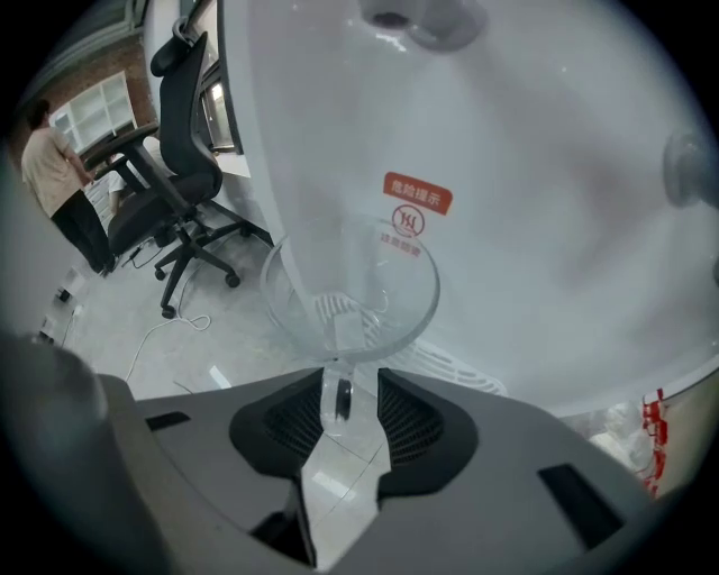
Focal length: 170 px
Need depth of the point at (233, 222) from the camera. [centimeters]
Maybe 95.0 cm.

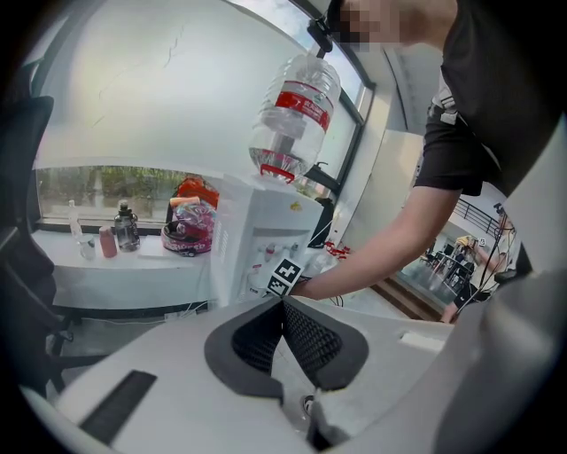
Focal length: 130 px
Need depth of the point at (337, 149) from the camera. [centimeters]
Maybe 124.5 cm.

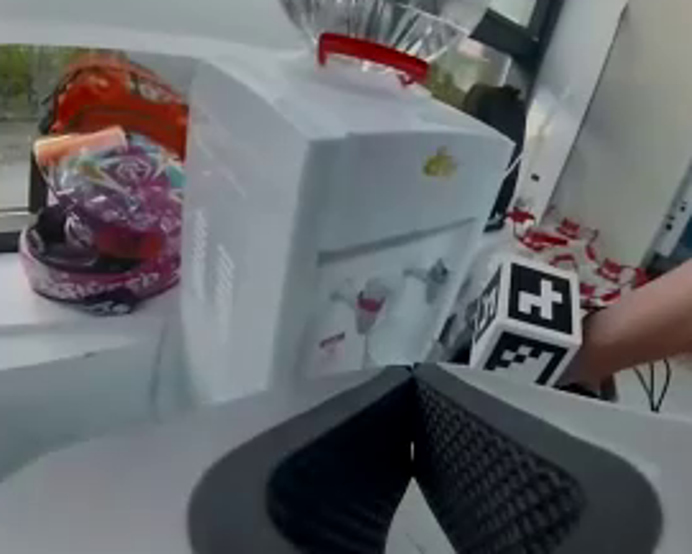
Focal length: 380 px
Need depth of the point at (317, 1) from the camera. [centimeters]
Maybe 28.5 cm.

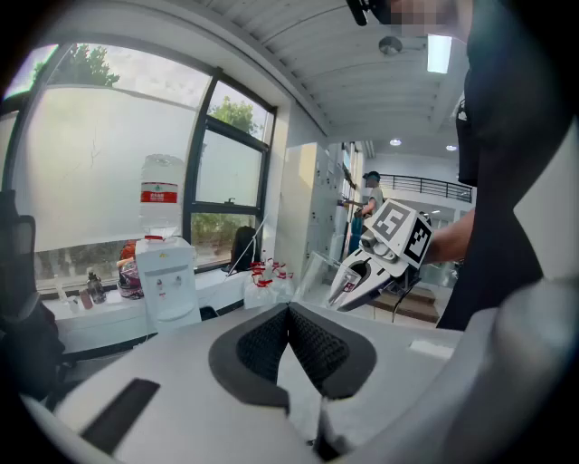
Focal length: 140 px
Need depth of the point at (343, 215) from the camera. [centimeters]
Maybe 223.5 cm.

